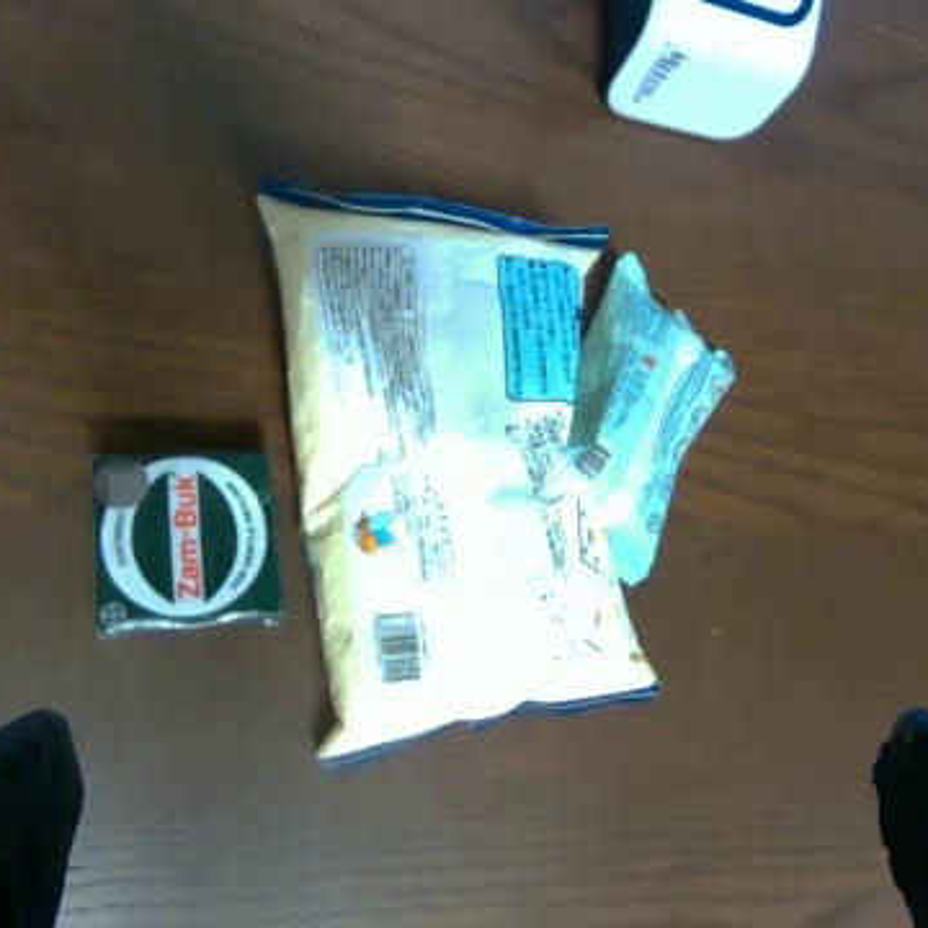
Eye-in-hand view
Prompt: Would you mind estimating how wide the small green square Zam-Buk tin is? (in cm) Leave out the unit.
Response: 5.9

